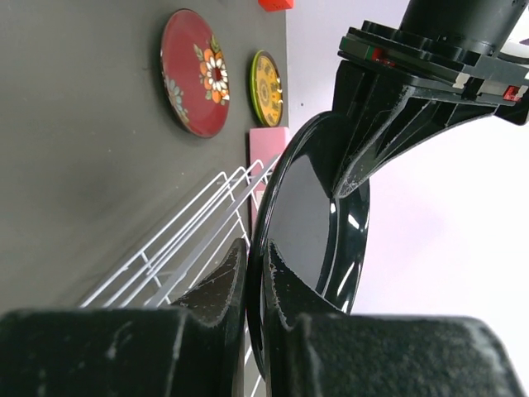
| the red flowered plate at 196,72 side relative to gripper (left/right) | Left |
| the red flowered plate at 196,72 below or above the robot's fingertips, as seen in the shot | Above |
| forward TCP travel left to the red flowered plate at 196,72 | 33.2 centimetres |
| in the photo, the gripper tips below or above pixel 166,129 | Below |
